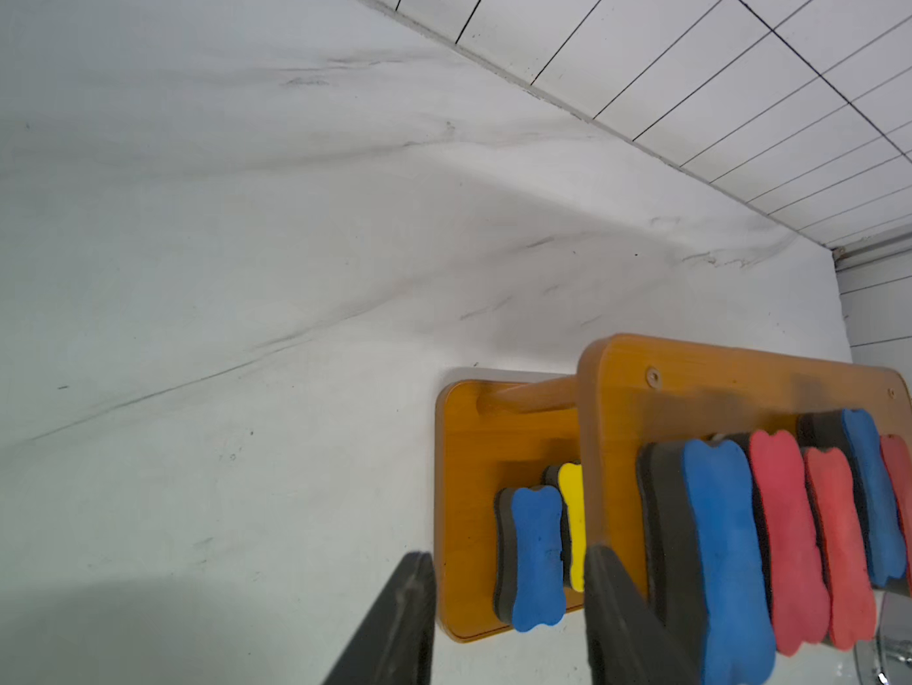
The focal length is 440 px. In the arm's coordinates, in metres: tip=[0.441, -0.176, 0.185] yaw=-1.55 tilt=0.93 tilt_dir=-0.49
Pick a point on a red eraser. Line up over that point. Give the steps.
Red eraser: pixel (831, 485)
Where the gripper would land: (321, 508)
Offset right in the image ≈ 0.166 m
Offset up in the image ≈ 0.013 m
Image right, in the arm's axes = (cos(yaw), sin(yaw)) = (cos(-1.55), sin(-1.55)) = (0.021, -1.000)
Image up, in the arm's axes = (-sin(yaw), cos(yaw)) = (1.000, 0.021)
Move = offset right × image right + offset up × image up = 0.166 × (0.021, -1.000) + 0.013 × (1.000, 0.021) = (0.016, -0.166) m
Target = tip + move = (0.441, -0.176) + (0.016, -0.166) = (0.457, -0.342) m
Length of the move = √(0.016² + (-0.166)²) = 0.167 m
Lined up before moving (within 0.02 m)? 0.167 ≥ 0.02, so no
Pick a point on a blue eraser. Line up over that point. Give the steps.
Blue eraser: pixel (530, 602)
Where the gripper would land: (321, 508)
Offset right in the image ≈ 0.110 m
Offset up in the image ≈ -0.047 m
Image right, in the arm's axes = (cos(yaw), sin(yaw)) = (cos(-1.55), sin(-1.55)) = (0.021, -1.000)
Image up, in the arm's axes = (-sin(yaw), cos(yaw)) = (1.000, 0.021)
Move = offset right × image right + offset up × image up = 0.110 × (0.021, -1.000) + (-0.047) × (1.000, 0.021) = (-0.045, -0.111) m
Target = tip + move = (0.441, -0.176) + (-0.045, -0.111) = (0.396, -0.287) m
Length of the move = √((-0.045)² + (-0.111)²) = 0.120 m
Lined up before moving (within 0.02 m)? 0.120 ≥ 0.02, so no
